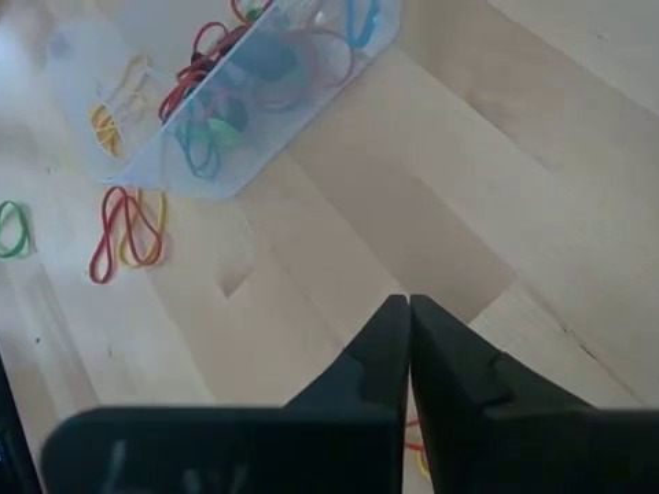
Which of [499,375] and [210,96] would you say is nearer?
[499,375]

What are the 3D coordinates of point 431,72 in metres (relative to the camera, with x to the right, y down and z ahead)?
(0.058, -0.098, 0.246)

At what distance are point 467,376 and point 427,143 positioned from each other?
7.68 inches

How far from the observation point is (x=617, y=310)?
0.18m

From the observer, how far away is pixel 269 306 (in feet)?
0.91

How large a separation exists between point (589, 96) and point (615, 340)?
0.372 ft

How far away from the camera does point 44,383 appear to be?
15.04 inches

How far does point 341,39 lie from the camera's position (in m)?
0.28

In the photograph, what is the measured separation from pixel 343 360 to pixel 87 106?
1.420ft

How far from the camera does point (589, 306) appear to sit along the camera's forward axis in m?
0.19

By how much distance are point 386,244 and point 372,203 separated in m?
0.03

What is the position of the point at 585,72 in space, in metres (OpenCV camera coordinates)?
(0.123, -0.084, 0.204)

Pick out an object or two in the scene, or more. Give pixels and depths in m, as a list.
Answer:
- table (408, 247): 0.238 m

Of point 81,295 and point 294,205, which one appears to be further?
point 81,295

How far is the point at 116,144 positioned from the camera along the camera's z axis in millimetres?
384

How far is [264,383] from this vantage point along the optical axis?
0.27m

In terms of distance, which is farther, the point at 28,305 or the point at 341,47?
the point at 28,305

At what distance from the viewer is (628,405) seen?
0.577 ft
